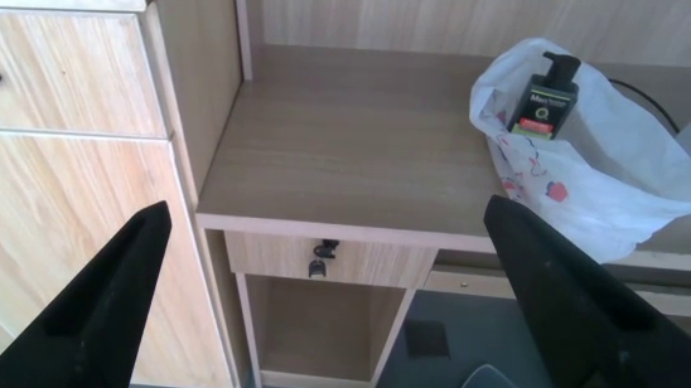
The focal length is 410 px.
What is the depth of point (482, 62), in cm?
74.2
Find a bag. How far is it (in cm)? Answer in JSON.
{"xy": [590, 185], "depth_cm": 40.7}
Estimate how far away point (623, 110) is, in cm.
51.4
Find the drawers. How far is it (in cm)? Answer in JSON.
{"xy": [23, 90], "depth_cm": 40.5}
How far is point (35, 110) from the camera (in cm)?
42.4
